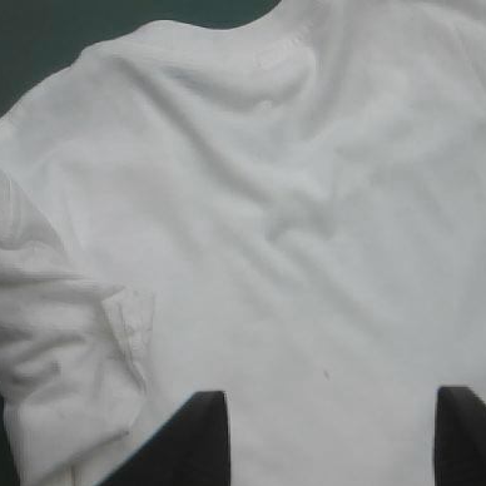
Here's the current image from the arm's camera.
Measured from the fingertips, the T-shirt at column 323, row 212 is 228 millimetres away.
